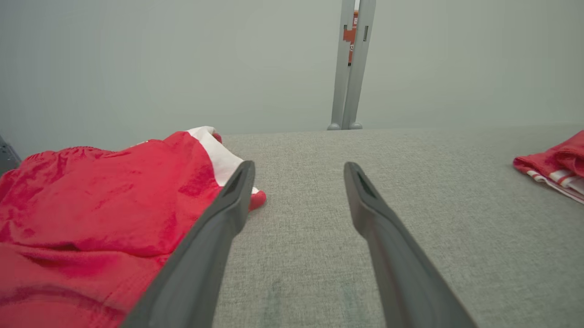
Prompt: Compare the depth of the grey post at <351, 64> and the spot at <469, 161>. Which is farther?
Response: grey post at <351, 64>

Prompt: please estimate depth for the spot at <70, 187>
(Unit: centimeters) Digits only.
Response: 20.3

Prompt: I need to know: is the spot at <340, 148> nearer the camera than the spot at <439, 79> is?
Response: yes

